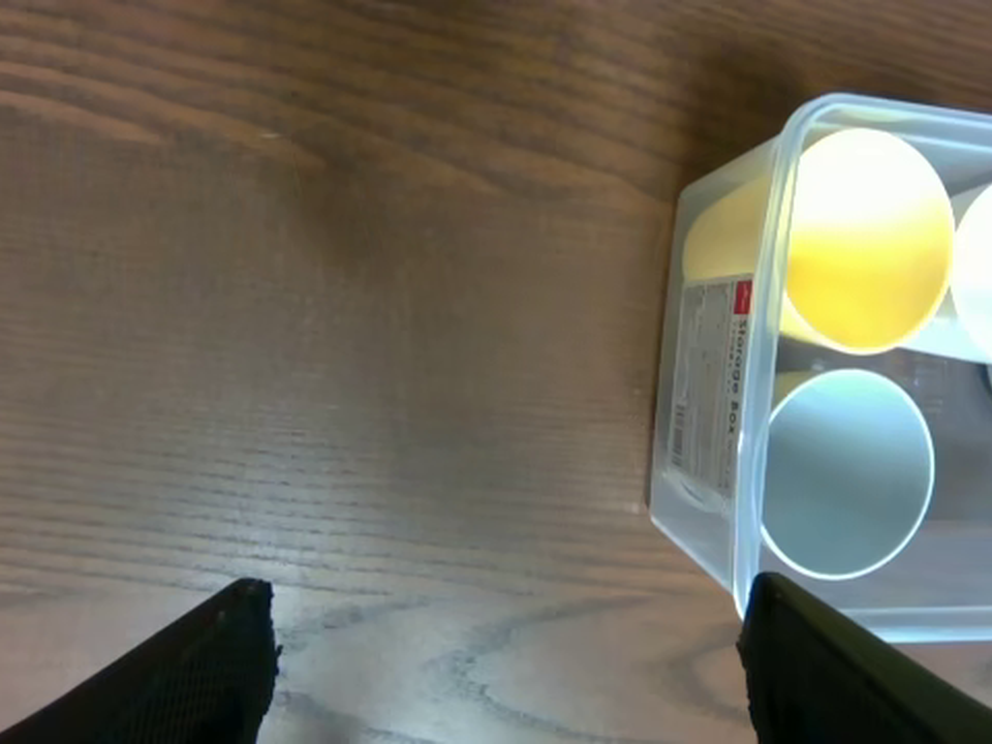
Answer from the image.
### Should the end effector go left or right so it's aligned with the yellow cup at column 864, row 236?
right

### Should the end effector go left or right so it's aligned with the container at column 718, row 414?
right

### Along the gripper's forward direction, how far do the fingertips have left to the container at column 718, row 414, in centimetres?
13

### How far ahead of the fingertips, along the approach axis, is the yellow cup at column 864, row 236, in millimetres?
179

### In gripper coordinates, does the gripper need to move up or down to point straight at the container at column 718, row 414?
down

